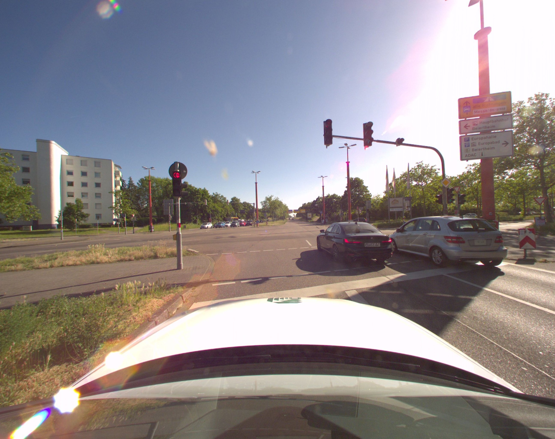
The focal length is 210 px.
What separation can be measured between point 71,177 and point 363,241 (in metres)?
73.6

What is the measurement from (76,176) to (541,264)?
77.8 meters

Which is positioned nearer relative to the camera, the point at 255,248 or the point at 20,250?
the point at 255,248

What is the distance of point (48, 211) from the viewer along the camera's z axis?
47.8 metres

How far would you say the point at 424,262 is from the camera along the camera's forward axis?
7.20m

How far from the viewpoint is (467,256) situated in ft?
19.2

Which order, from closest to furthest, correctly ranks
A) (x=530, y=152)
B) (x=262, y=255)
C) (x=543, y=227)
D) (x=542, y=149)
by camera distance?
1. (x=262, y=255)
2. (x=543, y=227)
3. (x=530, y=152)
4. (x=542, y=149)

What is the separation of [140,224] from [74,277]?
6037 centimetres

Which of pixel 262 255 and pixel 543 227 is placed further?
pixel 543 227

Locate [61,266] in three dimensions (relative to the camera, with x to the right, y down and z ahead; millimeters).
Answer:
(-8562, 1845, 8069)

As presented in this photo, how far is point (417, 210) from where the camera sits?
70.9 meters

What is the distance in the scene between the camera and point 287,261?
799cm

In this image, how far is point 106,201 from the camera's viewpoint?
185 feet

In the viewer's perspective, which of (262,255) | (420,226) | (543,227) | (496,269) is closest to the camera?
(496,269)

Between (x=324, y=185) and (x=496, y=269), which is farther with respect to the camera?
(x=324, y=185)

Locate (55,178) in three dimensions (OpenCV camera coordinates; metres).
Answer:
(-53.20, -9.20, 48.84)

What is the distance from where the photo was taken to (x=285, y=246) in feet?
39.3

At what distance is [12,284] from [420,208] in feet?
285

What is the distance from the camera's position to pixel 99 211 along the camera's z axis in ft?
182

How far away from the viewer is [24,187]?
129 ft

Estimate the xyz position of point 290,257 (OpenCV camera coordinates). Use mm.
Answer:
(360, 1601, 8556)

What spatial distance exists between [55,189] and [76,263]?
200 ft

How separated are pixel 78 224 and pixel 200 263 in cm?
5439
